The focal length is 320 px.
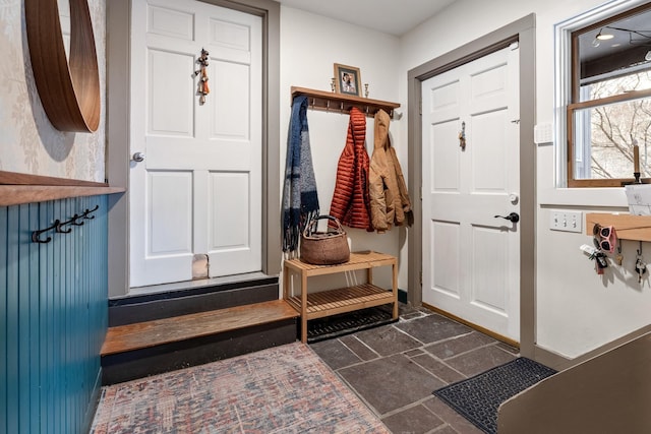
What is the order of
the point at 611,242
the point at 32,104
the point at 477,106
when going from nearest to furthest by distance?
the point at 32,104 < the point at 611,242 < the point at 477,106

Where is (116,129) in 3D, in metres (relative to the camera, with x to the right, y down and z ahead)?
(-1.29, -0.54, 1.98)

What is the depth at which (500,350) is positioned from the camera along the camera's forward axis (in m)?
2.12

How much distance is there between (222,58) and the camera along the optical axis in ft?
7.68

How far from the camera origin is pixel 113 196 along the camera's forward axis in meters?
2.00

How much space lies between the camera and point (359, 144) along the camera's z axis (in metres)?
2.68

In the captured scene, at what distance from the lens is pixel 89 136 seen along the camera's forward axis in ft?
5.00

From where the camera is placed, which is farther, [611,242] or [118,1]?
[118,1]

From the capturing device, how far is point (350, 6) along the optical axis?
2529 mm

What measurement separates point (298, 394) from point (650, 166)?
2.09 metres

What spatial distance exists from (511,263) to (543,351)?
1.80 feet

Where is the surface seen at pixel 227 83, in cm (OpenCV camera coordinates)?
(-72, -98, 237)

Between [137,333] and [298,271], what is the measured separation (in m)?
1.04

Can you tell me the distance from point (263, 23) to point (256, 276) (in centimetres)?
194

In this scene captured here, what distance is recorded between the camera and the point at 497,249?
2.26 m

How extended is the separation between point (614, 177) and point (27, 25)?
2.47 metres

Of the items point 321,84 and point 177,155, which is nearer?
point 177,155

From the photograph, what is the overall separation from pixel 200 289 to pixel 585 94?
8.62 feet

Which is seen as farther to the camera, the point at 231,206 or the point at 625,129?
the point at 231,206

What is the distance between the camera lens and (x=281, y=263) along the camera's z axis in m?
2.54

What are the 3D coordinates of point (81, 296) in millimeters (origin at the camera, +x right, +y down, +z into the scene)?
(-991, 323, 1311)

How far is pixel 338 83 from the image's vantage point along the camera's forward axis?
2.71 metres

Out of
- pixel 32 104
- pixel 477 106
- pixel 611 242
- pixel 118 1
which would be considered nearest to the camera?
pixel 32 104
